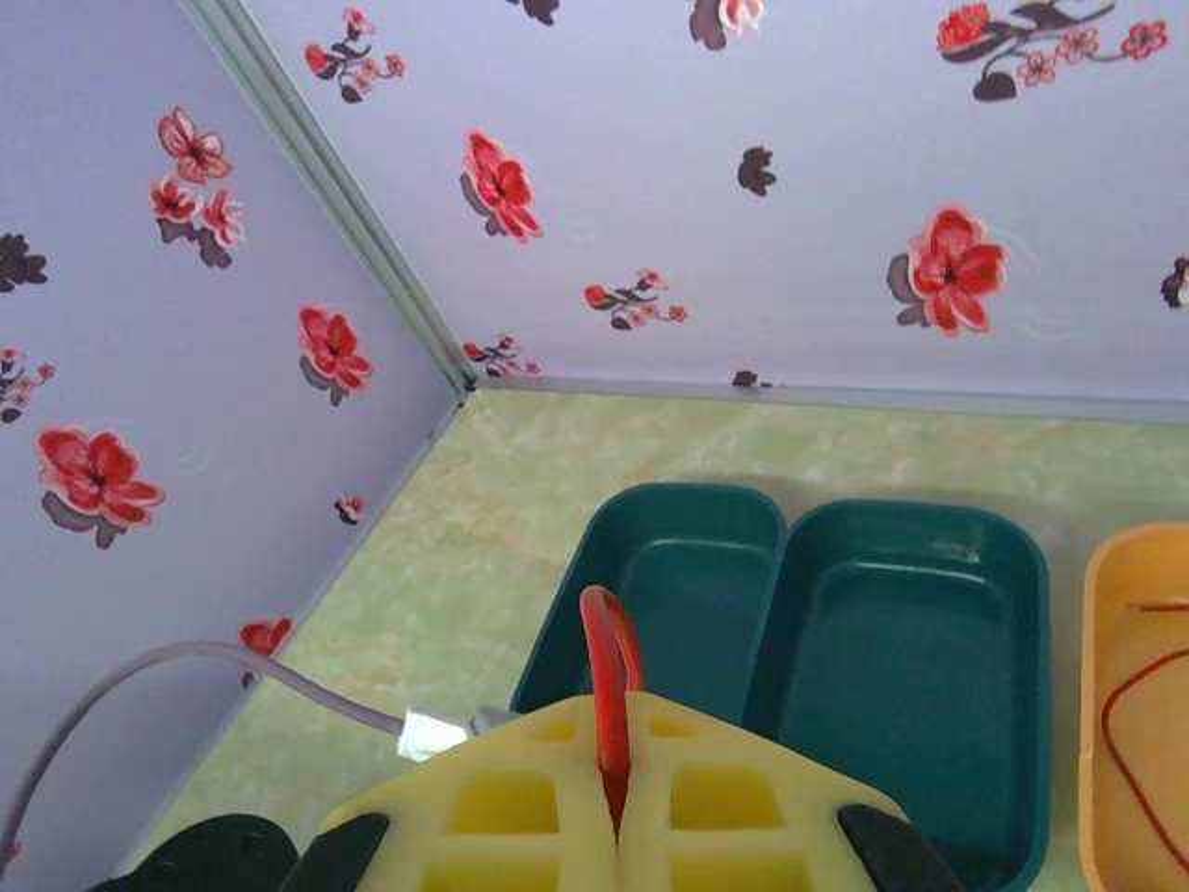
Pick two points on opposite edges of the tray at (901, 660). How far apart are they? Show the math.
Physical size ~ 16.4 cm
Edge pixels: (753, 687), (1049, 703)
Apparent size = sqrt((1049 - 753)**2 + (703 - 687)**2) = 296 px
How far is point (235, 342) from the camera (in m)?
0.735
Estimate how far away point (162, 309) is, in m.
0.675
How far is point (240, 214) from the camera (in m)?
0.725
